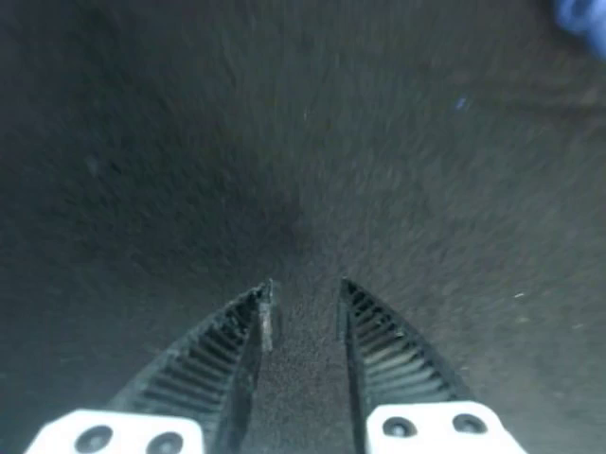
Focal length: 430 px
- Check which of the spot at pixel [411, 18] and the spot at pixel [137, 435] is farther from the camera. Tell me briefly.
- Probably the spot at pixel [411, 18].
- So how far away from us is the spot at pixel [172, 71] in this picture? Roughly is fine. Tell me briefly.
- Maybe 0.16 metres.
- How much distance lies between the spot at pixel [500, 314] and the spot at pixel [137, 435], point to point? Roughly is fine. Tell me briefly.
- Approximately 0.13 metres.
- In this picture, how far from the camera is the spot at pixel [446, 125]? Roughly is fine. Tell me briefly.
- About 0.16 metres.
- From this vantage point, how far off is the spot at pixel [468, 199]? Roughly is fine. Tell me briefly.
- It's roughly 0.16 metres from the lens.
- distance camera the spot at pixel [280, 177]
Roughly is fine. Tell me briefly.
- 0.16 metres from the camera.
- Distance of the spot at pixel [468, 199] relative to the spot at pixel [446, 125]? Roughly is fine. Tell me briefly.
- It's about 0.03 metres.
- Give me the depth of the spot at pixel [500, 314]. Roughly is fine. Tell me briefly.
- Close to 0.16 metres.
